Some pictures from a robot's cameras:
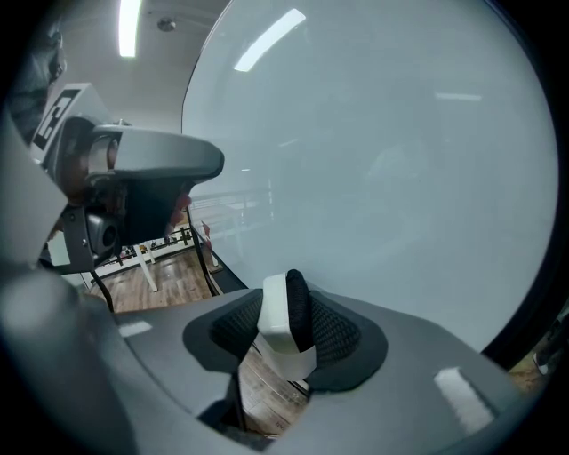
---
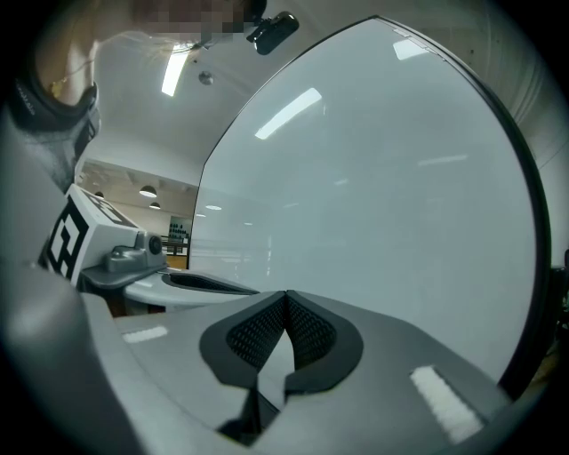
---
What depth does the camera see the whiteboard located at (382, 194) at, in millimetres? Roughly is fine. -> It's roughly 103 mm from the lens.
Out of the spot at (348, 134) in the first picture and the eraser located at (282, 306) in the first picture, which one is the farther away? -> The eraser located at (282, 306) in the first picture is farther.
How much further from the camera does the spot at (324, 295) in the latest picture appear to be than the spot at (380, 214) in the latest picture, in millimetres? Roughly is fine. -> Around 29 mm deeper.
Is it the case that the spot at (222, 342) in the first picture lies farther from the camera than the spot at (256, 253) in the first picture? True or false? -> False
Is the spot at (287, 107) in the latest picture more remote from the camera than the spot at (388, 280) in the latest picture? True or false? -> True
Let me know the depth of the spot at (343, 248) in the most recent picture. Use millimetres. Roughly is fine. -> Approximately 125 mm.
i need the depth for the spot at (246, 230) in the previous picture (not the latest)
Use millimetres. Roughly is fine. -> 211 mm from the camera.
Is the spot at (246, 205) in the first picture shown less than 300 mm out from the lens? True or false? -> True
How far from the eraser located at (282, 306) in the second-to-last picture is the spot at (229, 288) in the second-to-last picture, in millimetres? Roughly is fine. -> About 235 mm, straight-line.
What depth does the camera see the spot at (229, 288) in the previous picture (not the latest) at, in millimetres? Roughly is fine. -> Depth: 279 mm.
